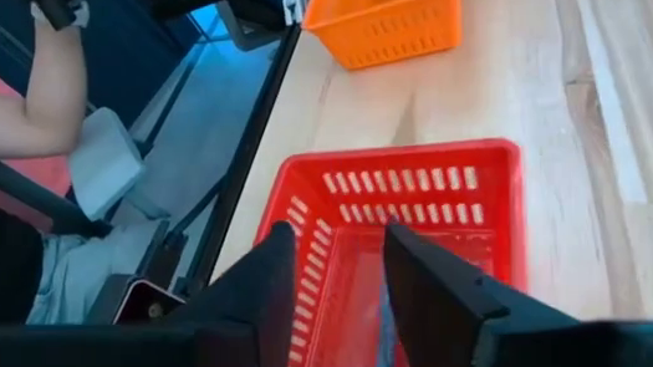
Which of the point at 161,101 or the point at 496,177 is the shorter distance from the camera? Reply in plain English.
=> Depth-wise, of the point at 161,101 and the point at 496,177, the nearer is the point at 496,177.
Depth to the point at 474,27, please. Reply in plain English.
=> The distance between the camera and the point at 474,27 comes out to 29.9 cm.
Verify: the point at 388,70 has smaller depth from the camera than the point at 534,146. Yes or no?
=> No
